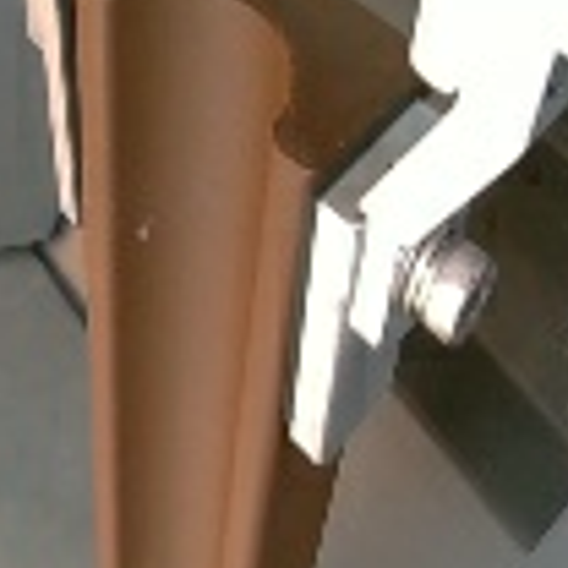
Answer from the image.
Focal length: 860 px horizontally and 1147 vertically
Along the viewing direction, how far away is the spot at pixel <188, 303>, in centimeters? From the lens, the spot at pixel <188, 303> is about 15.7 cm away.
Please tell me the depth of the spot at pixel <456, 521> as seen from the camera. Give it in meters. The spot at pixel <456, 521> lies at roughly 0.404 m from the camera.
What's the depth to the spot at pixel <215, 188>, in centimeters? The distance between the lens and the spot at pixel <215, 188> is 14.3 cm.
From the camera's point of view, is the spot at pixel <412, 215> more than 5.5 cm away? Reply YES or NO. YES
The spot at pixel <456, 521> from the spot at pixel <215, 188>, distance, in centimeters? A string stretched from the spot at pixel <456, 521> to the spot at pixel <215, 188> would measure 29.2 cm.
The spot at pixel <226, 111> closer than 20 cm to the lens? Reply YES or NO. YES
